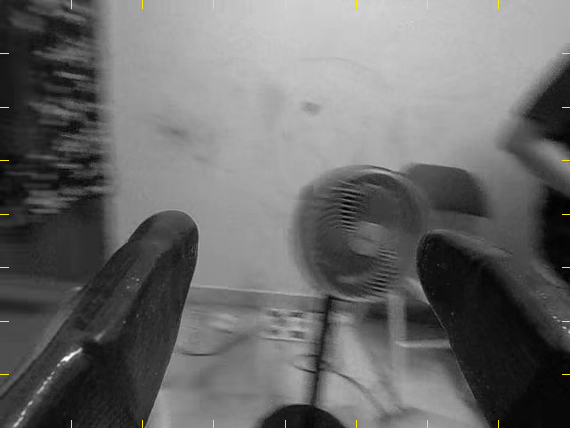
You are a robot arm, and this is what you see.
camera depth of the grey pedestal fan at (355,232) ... 64.4 cm.
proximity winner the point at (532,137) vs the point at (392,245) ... The point at (392,245).
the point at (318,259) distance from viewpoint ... 64.8 cm.
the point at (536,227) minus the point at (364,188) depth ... 29.0 cm.
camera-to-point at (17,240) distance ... 87.6 cm.
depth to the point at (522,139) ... 85.1 cm.
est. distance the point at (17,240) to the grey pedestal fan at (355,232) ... 81.8 cm.
